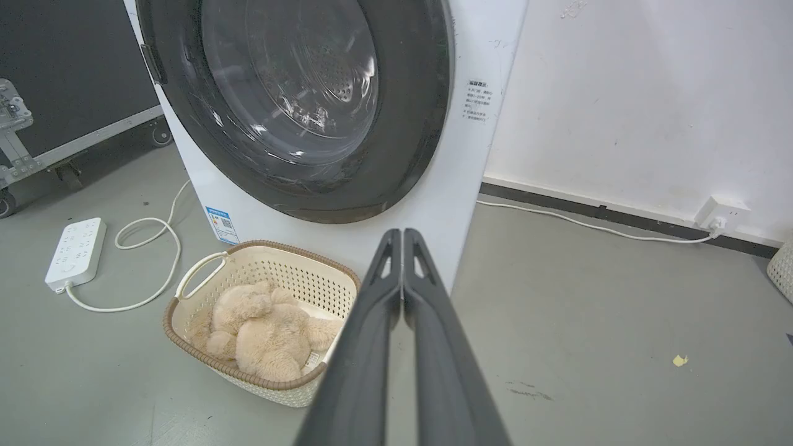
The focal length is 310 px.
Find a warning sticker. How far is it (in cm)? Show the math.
Location: (477, 91)
Opposite edges: (474, 121), (481, 81)
Size in the image = √((481 − 474)² + (121 − 81)²) = 41 px
Real size ≈ 4.7 cm
Depth = focal length × real size ÷ size in the image = 310 × 4.7 ÷ 41 = 35.5 cm
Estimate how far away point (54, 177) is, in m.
0.99
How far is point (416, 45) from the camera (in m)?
0.33
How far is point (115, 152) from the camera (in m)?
1.23
